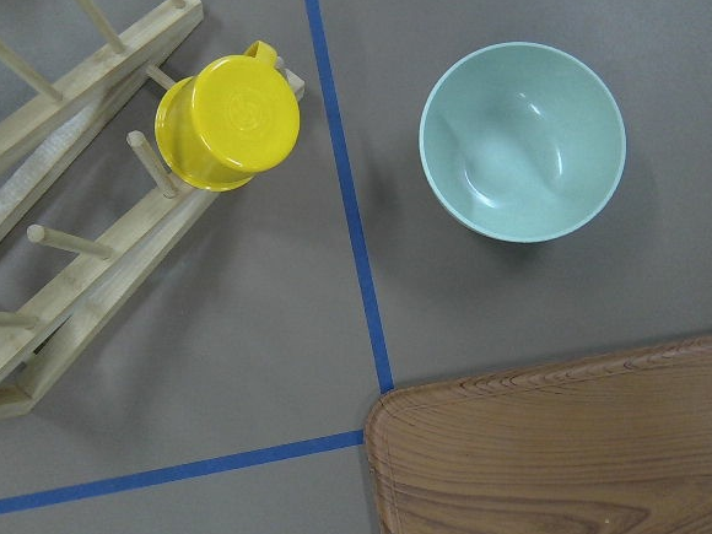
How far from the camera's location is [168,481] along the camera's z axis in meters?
0.399

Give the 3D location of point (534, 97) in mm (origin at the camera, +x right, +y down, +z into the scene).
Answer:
(128, -121, 411)

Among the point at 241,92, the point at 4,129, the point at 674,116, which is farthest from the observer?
the point at 674,116

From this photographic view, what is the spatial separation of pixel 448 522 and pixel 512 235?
0.199 metres

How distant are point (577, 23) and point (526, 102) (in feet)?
0.295

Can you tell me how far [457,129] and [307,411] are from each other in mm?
231

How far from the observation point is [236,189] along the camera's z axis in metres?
0.428

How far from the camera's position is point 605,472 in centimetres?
39.1

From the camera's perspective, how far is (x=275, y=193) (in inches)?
16.83

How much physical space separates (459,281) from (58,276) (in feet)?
0.876

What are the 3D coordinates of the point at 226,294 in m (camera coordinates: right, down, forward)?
(-0.095, 0.020, 0.417)

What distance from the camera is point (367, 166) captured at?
16.94 inches

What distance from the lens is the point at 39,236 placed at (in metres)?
0.272

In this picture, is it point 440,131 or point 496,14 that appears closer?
point 440,131

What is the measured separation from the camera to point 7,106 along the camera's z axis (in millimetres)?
436

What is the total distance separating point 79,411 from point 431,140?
0.314 m

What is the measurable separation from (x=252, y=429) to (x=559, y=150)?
11.70 inches

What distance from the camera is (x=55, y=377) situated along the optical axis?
399mm

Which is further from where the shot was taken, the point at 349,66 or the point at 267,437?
the point at 349,66

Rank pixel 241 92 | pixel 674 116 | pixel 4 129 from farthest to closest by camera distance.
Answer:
pixel 674 116, pixel 4 129, pixel 241 92

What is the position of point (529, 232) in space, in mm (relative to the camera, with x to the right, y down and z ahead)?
(117, -23, 385)

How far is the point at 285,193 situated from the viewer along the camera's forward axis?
42.7 cm

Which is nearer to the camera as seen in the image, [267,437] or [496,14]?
[267,437]
